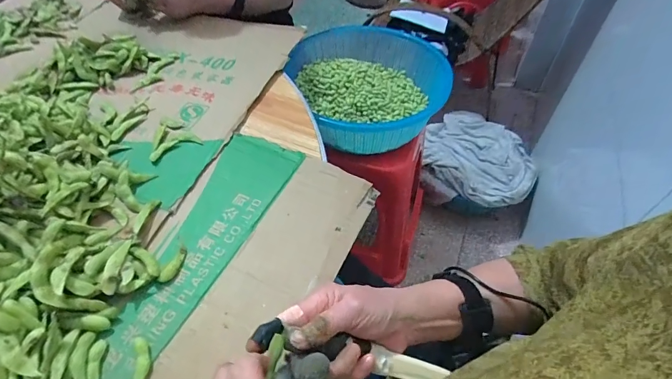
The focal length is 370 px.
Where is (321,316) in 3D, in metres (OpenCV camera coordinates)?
(-0.013, 0.110, 0.321)

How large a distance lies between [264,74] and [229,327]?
0.45 meters

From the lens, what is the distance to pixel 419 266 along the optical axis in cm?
125.9

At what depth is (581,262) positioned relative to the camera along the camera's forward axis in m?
0.34

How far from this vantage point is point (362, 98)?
2.941 feet

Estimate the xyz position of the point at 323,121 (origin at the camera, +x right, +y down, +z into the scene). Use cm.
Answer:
(-2.7, -14.3, 78.1)

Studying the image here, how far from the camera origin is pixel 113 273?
0.39m

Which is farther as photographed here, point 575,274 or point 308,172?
point 308,172

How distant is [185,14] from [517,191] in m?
1.07

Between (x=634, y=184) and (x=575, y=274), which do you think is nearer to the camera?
(x=575, y=274)

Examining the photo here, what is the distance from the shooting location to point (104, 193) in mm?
474

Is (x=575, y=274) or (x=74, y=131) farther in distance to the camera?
(x=74, y=131)

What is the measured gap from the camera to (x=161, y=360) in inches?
13.92

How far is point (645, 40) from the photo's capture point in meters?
1.18

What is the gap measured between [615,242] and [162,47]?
2.481ft

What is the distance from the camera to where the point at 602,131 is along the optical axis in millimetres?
1338

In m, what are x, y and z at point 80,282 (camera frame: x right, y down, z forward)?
(-0.257, 0.094, 0.374)

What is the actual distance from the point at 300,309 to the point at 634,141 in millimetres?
1485

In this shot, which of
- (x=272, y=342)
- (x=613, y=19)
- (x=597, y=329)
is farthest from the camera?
(x=613, y=19)

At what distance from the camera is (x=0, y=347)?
321 millimetres

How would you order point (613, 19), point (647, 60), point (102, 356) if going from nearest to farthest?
point (102, 356), point (613, 19), point (647, 60)

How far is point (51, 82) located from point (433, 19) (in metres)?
1.07

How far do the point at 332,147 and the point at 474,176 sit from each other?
0.59m
